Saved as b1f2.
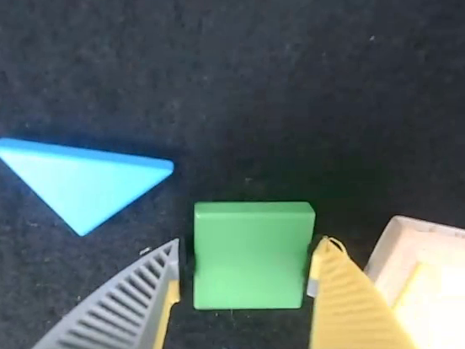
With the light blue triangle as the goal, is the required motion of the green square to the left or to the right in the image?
left
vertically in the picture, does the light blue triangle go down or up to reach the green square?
down
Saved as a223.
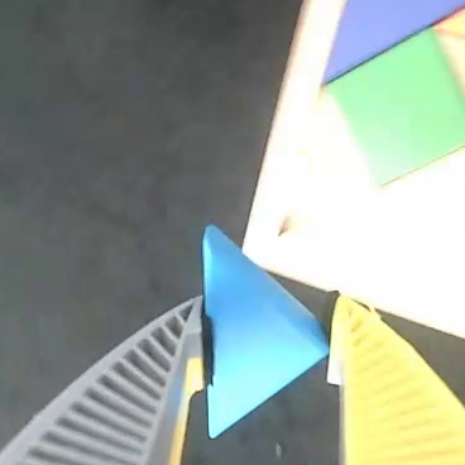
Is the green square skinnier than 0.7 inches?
No
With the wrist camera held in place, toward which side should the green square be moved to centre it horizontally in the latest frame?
left
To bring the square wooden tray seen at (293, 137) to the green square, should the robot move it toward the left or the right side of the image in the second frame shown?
right
